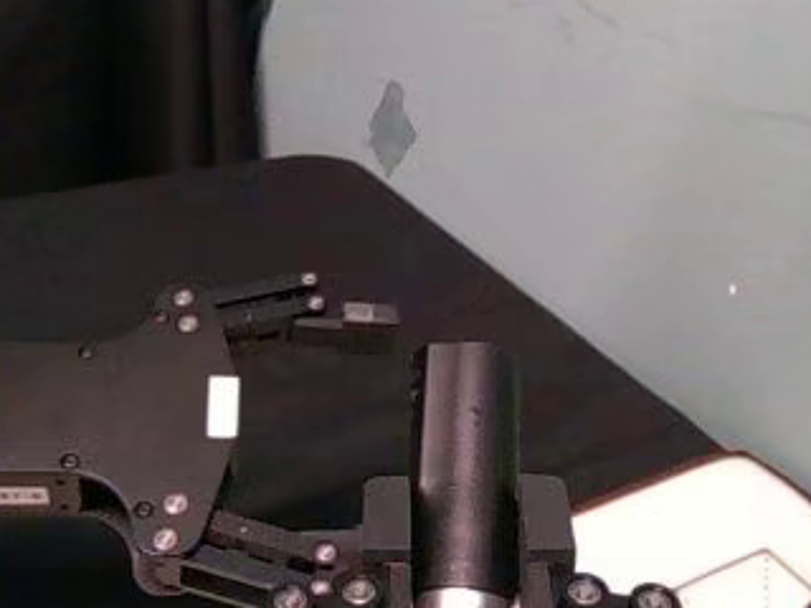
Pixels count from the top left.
(1) Can you estimate how long the black cylinder located at (465, 396) is?
Solution: About 3.8 centimetres
(2) The black cylinder located at (465, 396) width?
Solution: About 1.6 centimetres
